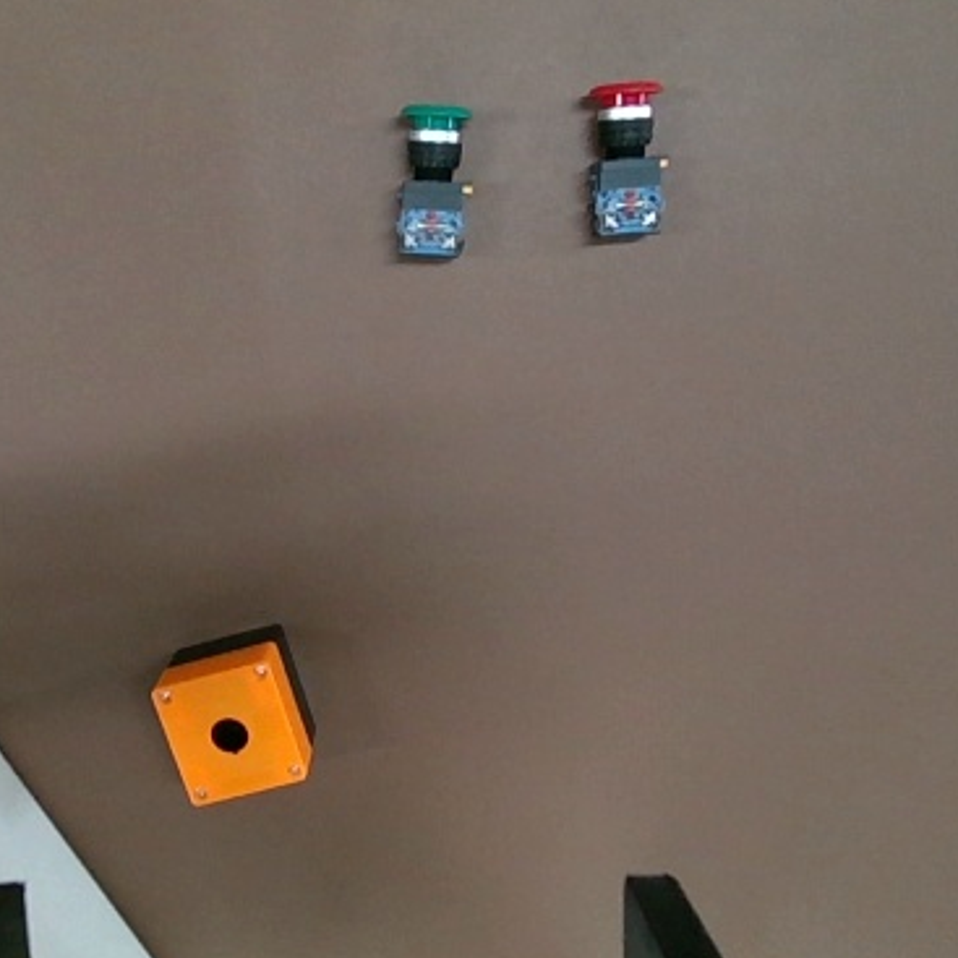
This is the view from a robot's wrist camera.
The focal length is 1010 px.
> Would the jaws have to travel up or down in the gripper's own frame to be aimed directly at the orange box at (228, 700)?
down
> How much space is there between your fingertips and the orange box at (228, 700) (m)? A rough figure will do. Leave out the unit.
0.43
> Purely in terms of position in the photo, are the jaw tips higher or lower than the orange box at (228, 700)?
lower
